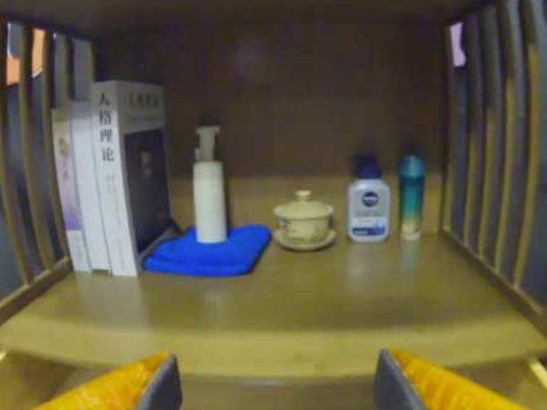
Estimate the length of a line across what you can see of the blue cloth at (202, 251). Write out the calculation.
True size ≈ 14.4 cm
Edges: (152, 252), (262, 250)
Apparent size = √((262 - 152)² + (252 - 250)²) = 110 px
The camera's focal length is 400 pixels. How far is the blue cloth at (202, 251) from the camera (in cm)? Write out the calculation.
Depth = focal length · true size / apparent size = 400 · 14.4 / 110 = 52.4 cm
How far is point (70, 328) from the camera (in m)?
0.337
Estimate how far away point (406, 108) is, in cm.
56.5
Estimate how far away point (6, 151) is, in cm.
35.3
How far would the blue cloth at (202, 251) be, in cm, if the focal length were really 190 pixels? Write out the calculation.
Depth = focal length · true size / apparent size = 190 · 14.4 / 110 = 24.9 cm
